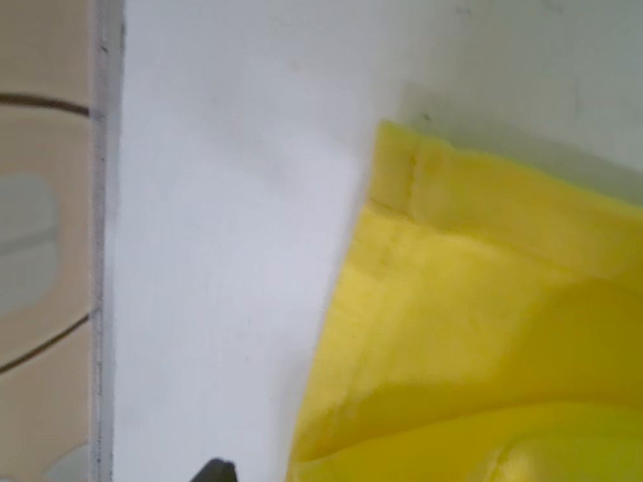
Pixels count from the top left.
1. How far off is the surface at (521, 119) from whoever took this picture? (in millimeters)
Maybe 104 millimeters.
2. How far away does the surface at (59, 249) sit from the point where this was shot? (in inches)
Around 10.7 inches.
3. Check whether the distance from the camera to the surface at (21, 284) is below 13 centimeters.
No.
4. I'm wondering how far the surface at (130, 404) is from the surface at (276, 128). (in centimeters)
The distance is about 16.0 centimeters.
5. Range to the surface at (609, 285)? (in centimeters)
Roughly 9.8 centimeters.
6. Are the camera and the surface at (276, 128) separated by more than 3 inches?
Yes.
